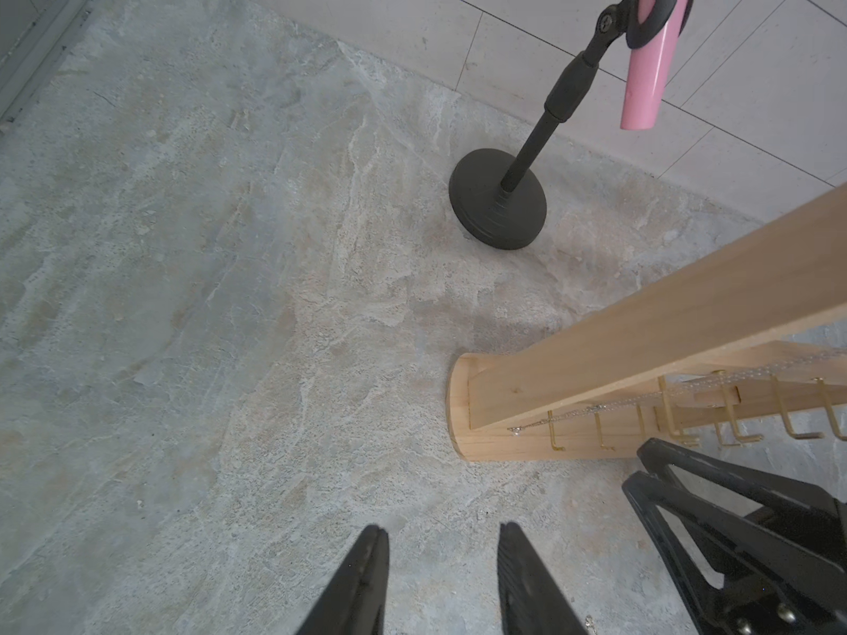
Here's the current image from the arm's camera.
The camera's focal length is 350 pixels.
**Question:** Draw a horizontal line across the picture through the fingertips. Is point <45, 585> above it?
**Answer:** no

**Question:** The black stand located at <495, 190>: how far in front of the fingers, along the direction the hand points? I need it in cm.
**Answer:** about 33.5 centimetres

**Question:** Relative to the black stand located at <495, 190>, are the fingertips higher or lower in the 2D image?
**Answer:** lower

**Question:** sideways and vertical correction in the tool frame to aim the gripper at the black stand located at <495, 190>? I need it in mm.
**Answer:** right by 55 millimetres, then up by 44 millimetres

